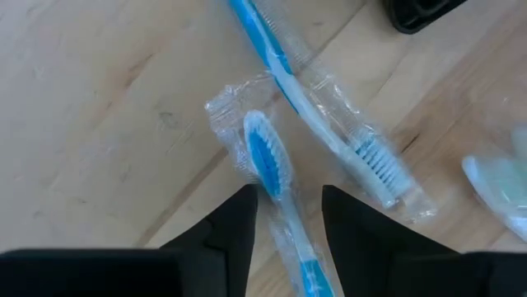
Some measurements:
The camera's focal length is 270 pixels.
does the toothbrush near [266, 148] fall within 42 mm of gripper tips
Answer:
Yes.
